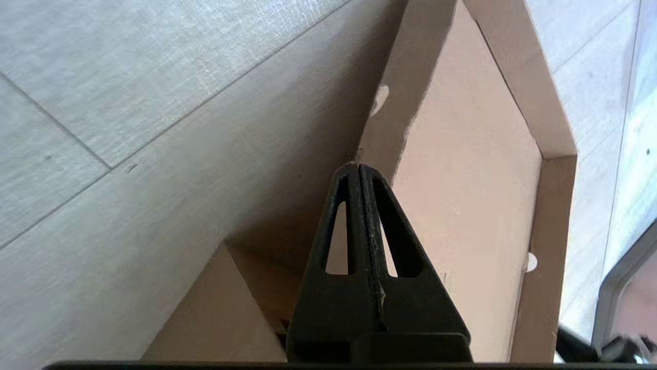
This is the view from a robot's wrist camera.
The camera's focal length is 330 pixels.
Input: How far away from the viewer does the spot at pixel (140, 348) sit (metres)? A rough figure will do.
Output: About 0.27 m from the camera.
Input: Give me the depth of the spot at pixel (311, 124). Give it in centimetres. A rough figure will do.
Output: The camera is 27 cm from the spot at pixel (311, 124).
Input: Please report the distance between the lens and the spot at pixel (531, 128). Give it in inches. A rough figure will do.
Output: About 15 in.
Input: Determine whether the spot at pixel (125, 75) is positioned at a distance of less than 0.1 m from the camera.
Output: nope
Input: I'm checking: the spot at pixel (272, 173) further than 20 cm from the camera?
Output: yep
